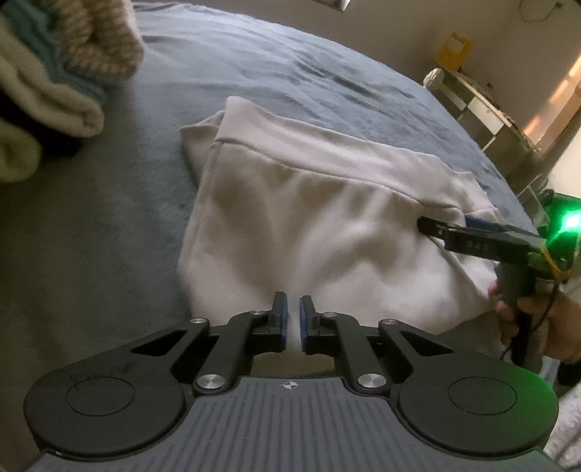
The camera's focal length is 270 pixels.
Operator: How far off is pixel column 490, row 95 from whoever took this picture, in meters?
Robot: 1.380
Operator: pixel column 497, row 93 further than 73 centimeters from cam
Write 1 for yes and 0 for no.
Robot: 1
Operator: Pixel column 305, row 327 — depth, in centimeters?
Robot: 10.7
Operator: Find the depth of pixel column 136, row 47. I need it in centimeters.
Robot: 18.0
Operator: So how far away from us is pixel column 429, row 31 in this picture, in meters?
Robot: 1.298
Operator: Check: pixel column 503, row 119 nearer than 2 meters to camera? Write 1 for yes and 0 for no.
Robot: 1
